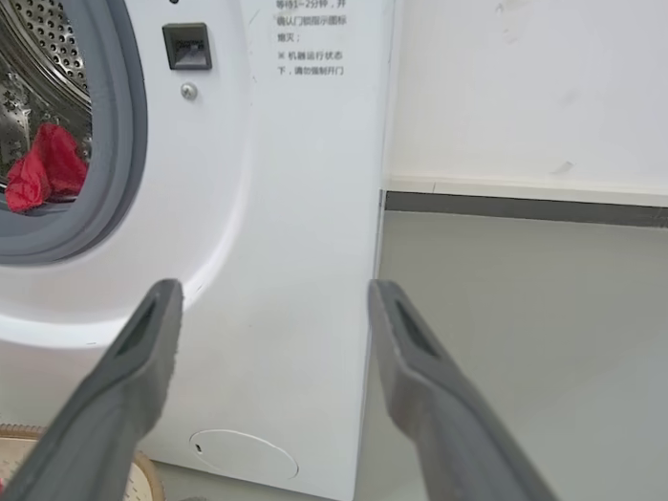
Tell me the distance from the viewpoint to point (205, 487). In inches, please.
20.8 inches
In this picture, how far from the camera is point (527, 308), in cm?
76.6 centimeters
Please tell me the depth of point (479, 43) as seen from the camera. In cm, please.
76.4 centimeters
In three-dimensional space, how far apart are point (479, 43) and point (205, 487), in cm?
74.0 centimeters
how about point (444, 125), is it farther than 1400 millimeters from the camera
no
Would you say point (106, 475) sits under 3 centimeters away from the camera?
no
